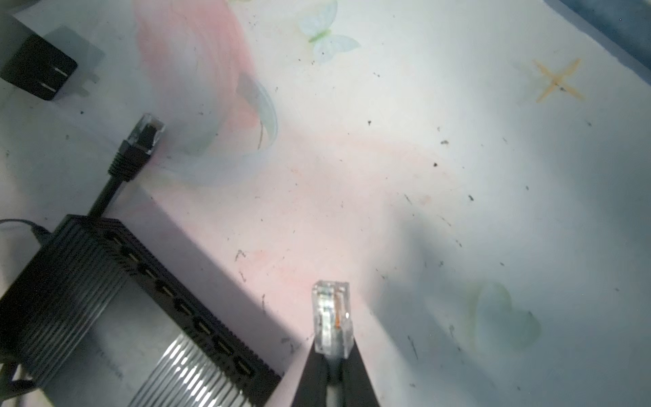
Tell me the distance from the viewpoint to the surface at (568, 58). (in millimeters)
I'd say 142 mm.

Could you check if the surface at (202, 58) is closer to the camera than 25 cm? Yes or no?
yes

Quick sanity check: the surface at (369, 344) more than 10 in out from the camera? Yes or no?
no

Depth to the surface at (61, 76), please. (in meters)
Its depth is about 0.167 m.

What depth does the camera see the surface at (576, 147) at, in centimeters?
Its depth is about 13.3 cm.

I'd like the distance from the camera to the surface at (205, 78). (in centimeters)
Around 16.1 cm.

